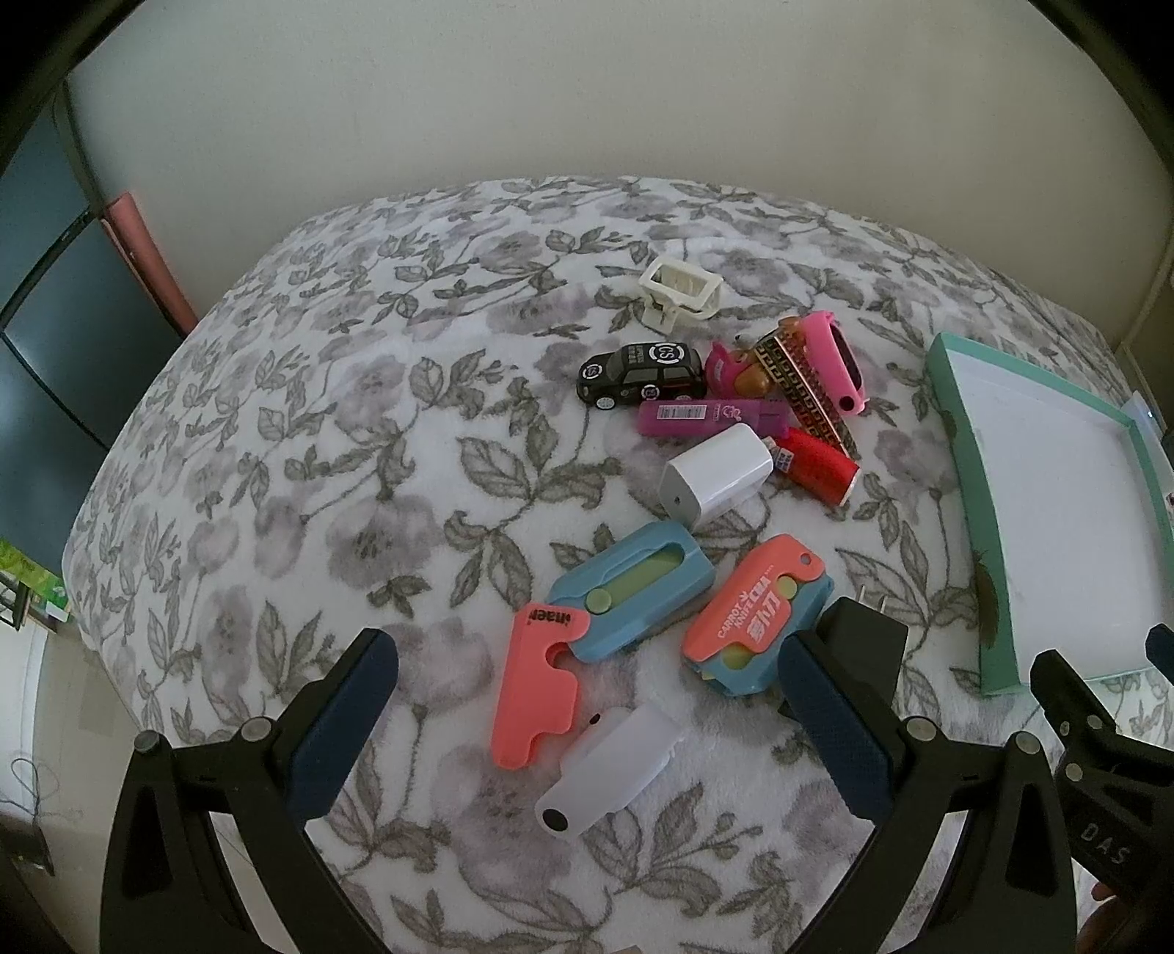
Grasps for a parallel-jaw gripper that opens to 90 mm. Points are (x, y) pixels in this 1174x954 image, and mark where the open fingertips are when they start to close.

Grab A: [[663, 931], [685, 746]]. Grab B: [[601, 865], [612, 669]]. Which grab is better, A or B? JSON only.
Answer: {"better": "B", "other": "finger_hits_object"}

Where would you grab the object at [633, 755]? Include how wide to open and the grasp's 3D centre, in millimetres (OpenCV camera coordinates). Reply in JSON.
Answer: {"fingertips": [[569, 732], [652, 807]], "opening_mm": 45, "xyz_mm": [10, 102, 151]}

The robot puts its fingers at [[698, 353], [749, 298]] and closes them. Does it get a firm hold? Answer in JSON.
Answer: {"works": false, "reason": "slips"}

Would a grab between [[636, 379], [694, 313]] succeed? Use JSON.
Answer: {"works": false, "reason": "finger_hits_object"}

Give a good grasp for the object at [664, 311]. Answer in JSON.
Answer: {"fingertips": [[625, 302], [735, 307]]}

